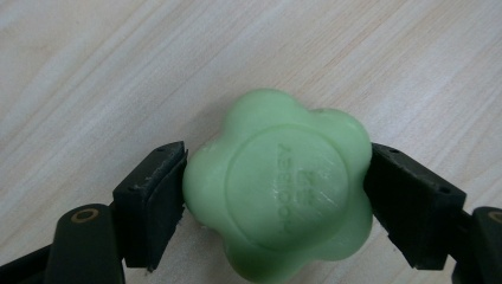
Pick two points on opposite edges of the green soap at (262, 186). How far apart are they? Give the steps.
Real span ~ 5.3 cm
Edge pixels: (184, 186), (361, 186)
Span in the image = 361 - 184 = 177 px
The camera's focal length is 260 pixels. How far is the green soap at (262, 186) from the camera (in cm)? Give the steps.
Depth = focal length * real span / span in the image = 260 * 5.3 / 177 = 7.8 cm
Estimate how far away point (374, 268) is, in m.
0.115
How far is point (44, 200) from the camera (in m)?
0.108
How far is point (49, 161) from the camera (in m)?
0.108
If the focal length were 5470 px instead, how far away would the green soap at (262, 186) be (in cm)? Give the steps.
Depth = focal length * real span / span in the image = 5470 * 5.3 / 177 = 163.8 cm
